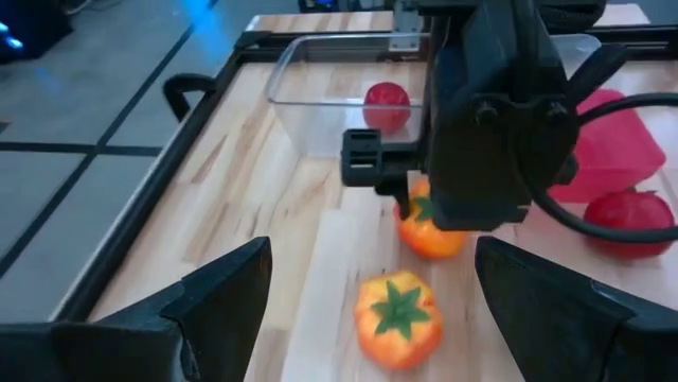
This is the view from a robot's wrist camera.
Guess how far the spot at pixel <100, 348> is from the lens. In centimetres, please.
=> 4.2
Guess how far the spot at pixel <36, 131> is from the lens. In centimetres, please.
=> 205.1
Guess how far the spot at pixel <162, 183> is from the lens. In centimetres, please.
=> 46.7
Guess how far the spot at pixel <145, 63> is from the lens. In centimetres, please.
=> 242.8
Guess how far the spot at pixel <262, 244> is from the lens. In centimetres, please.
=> 9.9
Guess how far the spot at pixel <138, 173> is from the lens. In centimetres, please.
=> 172.3
